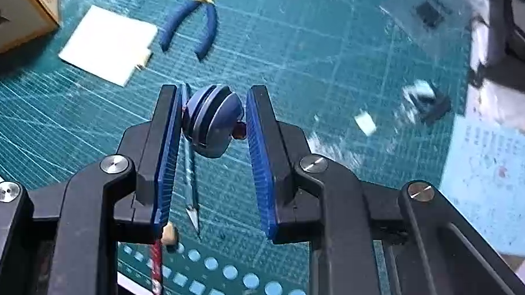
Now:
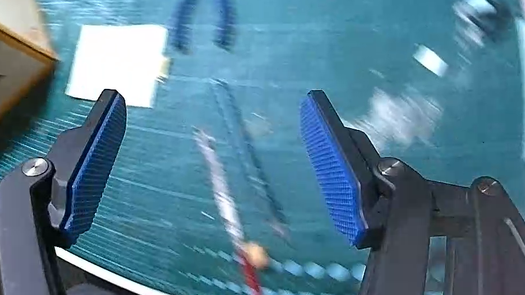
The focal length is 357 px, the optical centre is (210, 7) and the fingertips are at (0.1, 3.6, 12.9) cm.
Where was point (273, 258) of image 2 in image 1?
[181, 242]
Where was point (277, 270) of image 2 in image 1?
[180, 253]
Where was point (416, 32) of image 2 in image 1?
[363, 97]
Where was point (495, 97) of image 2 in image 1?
[412, 172]
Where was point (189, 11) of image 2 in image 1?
[183, 22]
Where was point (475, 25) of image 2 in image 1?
[413, 105]
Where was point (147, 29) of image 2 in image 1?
[143, 25]
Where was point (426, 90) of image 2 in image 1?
[354, 147]
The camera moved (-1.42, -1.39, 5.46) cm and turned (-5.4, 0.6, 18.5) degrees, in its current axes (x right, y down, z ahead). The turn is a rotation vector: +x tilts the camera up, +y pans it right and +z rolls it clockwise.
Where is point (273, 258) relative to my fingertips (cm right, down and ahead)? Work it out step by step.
In image 1: (181, 242)
Lens distortion: too large to triangulate
Depth ≈ 20.4 cm
Right of the camera ≈ 4.5 cm
Down from the camera ≈ 17.7 cm
Offset = (right, down, depth) - fingertips = (4.5, 17.7, 20.4) - (0.1, 3.6, 12.9) = (4.4, 14.1, 7.5) cm
If I closed now, would that point be between the fingertips? no
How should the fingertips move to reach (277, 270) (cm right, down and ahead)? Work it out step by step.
In image 1: (180, 253)
Lens distortion: too large to triangulate
Depth ≈ 19.8 cm
Right of the camera ≈ 4.7 cm
Down from the camera ≈ 18.5 cm
Offset = (right, down, depth) - fingertips = (4.7, 18.5, 19.8) - (0.1, 3.6, 12.9) = (4.6, 14.9, 6.9) cm
If I closed now, would that point be between the fingertips? no
